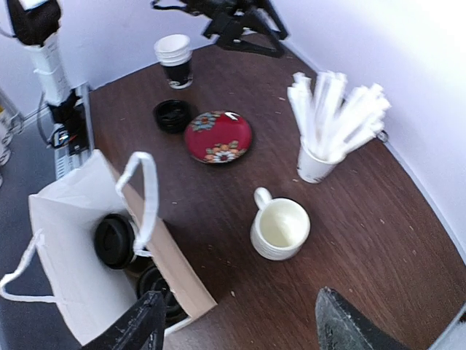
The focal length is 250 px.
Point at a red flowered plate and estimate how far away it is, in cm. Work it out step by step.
Position in the image: (219, 135)
Edge pixels: (184, 137), (251, 137)
Apparent span = 251 - 184 = 67 px
Physical span ~ 15.8 cm
Depth = focal length * physical span / apparent span = 250 * 15.8 / 67 = 59.0 cm
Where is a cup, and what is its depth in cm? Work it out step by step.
Position in the image: (280, 229)
Edge pixels: (255, 218), (305, 240)
Apparent span = sqrt((305 - 255)**2 + (240 - 218)**2) = 55 px
Physical span ~ 9.3 cm
Depth = focal length * physical span / apparent span = 250 * 9.3 / 55 = 42.3 cm
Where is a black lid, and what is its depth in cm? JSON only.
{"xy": [113, 238], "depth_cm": 33.6}
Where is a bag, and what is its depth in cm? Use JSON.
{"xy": [92, 293], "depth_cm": 24.5}
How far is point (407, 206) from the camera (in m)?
0.497
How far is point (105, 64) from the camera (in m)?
0.720
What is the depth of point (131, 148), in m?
0.586
